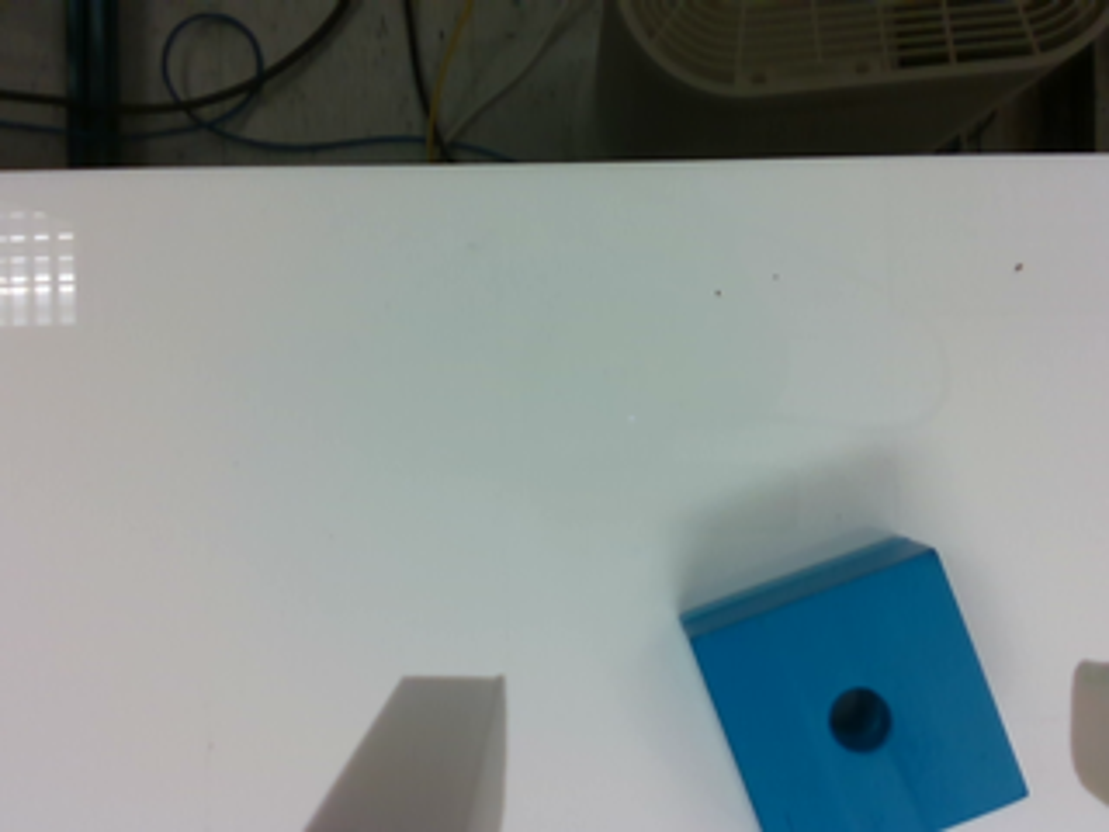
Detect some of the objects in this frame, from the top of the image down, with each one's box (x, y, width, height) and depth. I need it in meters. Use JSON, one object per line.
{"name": "beige plastic appliance", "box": [593, 0, 516, 156], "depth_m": 0.848}
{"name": "black cable", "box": [0, 0, 353, 114], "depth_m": 1.255}
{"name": "blue block", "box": [683, 537, 343, 295], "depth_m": 0.290}

